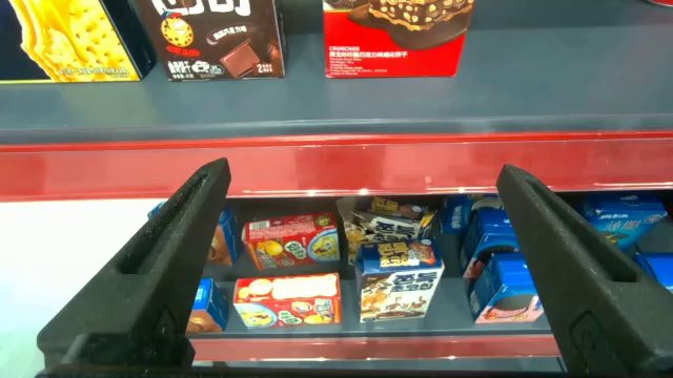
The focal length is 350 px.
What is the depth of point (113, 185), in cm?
23.4
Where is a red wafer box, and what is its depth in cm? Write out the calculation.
Pixel: (298, 299)
Edge pixels: (235, 304), (340, 298)
Apparent size = √((340 − 235)² + (304 − 298)²) = 105 px
Physical size ≈ 14.1 cm
Distance = focal length × physical size ÷ apparent size = 350 × 14.1 ÷ 105 = 47.0 cm
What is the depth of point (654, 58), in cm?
27.7
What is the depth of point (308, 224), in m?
0.529
